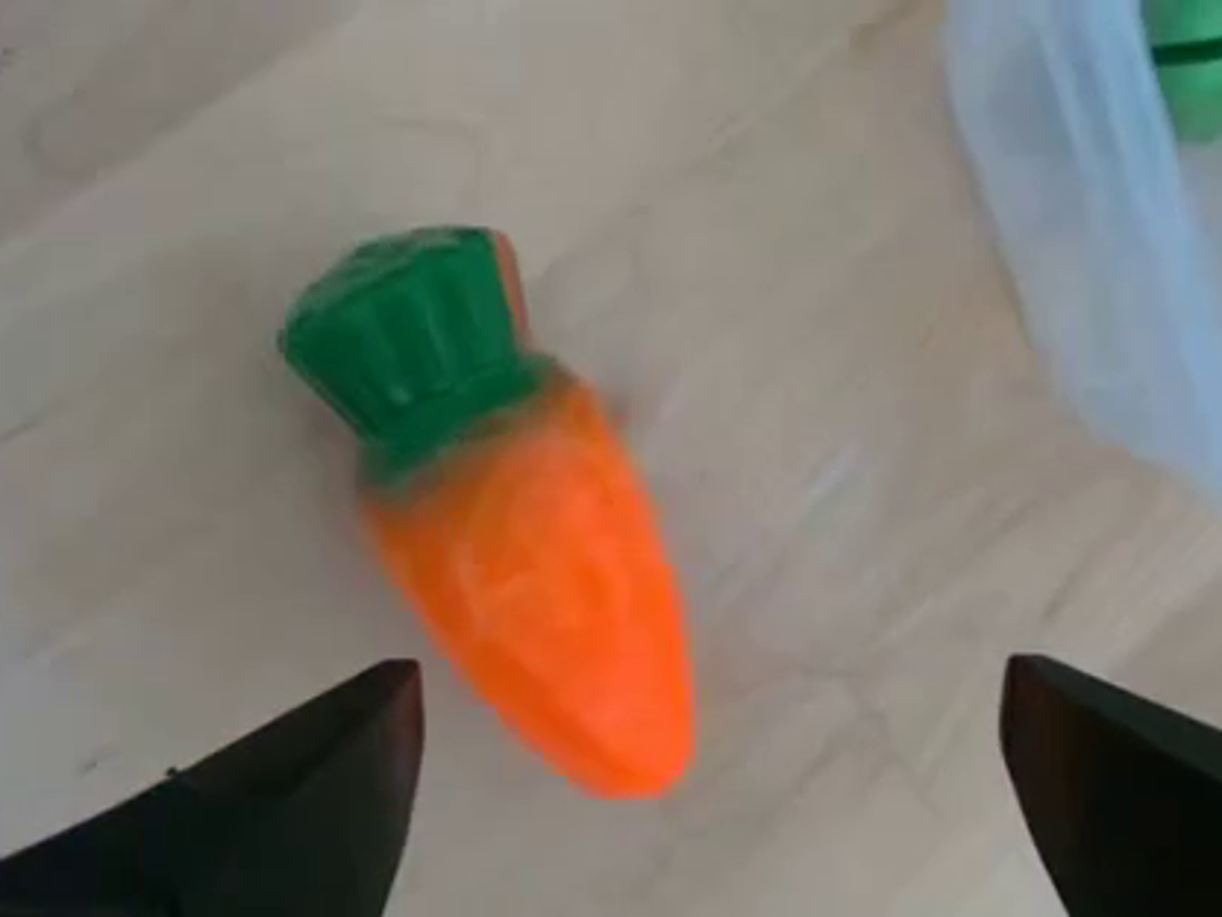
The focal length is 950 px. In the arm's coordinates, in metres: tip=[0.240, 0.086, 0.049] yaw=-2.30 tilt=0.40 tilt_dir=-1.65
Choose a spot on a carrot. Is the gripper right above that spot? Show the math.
Carrot: pixel (506, 498)
Going straight down, the gripper lands at: (620, 632)
Offset right in the picture: about -0.017 m
Offset up in the picture: about 0.020 m
Picture right, in the arm's axes = (cos(yaw), sin(yaw)) = (cos(-2.30), sin(-2.30)) = (-0.666, -0.746)
Picture up, in the arm's axes = (-sin(yaw), cos(yaw)) = (0.746, -0.666)
Move = offset right * picture right + offset up * picture up = -0.017 * (-0.666, -0.746) + 0.020 * (0.746, -0.666) = (0.026, -0.001) m
Target = tip + move = (0.240, 0.086) + (0.026, -0.001) = (0.266, 0.085) m
Length of the move = sqrt(0.026^2 + (-0.001)^2) = 0.026 m
Lined up (within 0.02 m)? 0.026 >= 0.02, so no
